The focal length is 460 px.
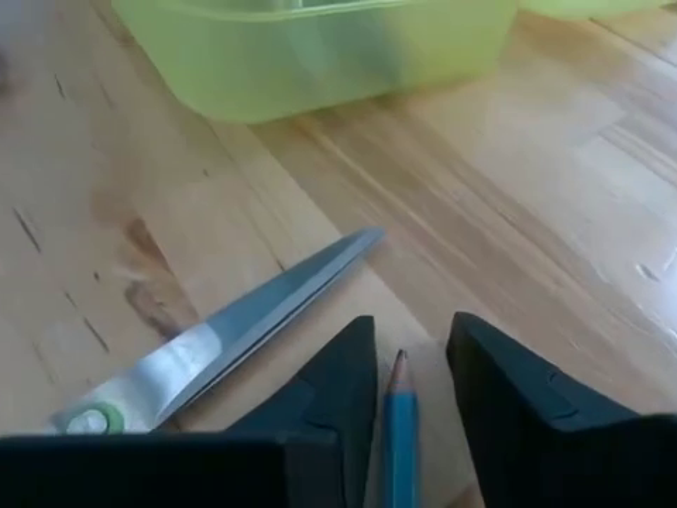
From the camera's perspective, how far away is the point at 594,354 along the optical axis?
0.096 metres

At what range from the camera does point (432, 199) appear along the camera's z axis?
0.398 feet

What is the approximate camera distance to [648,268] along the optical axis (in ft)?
0.352

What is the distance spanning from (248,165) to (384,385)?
7.2 cm

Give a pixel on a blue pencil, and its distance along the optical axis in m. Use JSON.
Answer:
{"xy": [398, 422], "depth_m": 0.088}

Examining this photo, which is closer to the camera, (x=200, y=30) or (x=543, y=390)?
(x=543, y=390)

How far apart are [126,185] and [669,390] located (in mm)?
139

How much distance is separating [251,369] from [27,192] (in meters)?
0.078

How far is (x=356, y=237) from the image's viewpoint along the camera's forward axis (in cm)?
11.2

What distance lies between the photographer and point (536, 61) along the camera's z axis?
0.153m

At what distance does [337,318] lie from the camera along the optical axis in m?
0.104

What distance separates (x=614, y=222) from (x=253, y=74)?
101 millimetres

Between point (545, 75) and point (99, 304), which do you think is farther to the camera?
point (545, 75)

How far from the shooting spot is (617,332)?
98 millimetres

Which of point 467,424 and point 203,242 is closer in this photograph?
point 467,424

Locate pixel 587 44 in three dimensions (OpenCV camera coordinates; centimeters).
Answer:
(9.0, -7.6, 16.0)

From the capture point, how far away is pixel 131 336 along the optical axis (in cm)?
10.2

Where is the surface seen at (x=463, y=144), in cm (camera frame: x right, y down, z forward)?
(3.7, -3.2, 13.2)
